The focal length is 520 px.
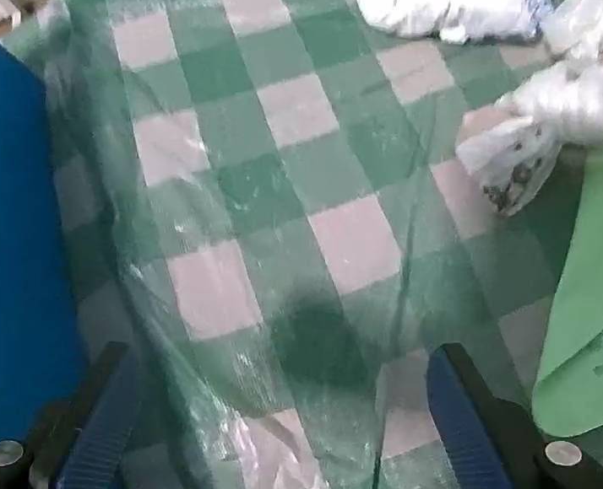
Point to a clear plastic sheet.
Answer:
[268,279]

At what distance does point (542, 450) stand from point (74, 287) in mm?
197

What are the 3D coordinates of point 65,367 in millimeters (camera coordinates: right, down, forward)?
(-92, 50, 185)

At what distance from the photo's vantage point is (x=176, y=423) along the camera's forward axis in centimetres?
18.3

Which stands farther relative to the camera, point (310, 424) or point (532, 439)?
point (310, 424)

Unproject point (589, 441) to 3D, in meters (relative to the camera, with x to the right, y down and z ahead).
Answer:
(0.108, 0.075, 0.164)

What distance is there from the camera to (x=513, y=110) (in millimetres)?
189

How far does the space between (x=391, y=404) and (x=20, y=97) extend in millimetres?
217

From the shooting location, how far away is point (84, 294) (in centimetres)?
21.1

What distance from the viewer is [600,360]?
175mm

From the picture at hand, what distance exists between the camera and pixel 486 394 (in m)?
0.091

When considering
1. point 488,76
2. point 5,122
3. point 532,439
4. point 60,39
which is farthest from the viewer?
point 60,39

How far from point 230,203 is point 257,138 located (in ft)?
0.107

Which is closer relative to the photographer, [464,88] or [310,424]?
[310,424]

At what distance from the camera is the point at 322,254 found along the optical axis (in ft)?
0.666

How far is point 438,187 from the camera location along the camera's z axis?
0.685ft

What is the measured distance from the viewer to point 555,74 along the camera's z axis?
174mm

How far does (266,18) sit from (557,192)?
161mm
